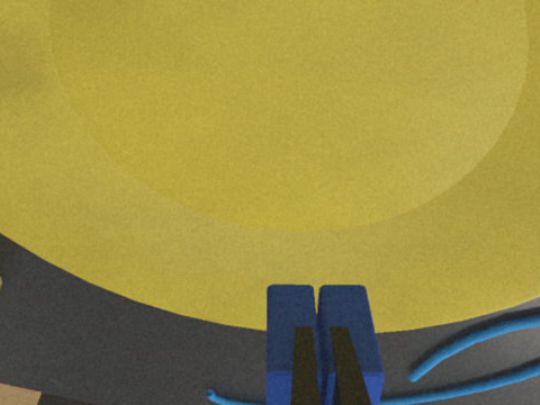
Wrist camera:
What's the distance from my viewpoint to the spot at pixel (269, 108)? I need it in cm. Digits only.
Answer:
15.8
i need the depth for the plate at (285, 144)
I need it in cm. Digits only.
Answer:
16.9
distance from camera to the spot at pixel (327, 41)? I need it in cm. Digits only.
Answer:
13.8
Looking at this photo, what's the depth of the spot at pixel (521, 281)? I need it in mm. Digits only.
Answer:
185
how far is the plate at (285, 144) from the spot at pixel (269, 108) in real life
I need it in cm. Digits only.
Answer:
1.5
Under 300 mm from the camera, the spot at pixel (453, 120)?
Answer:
yes
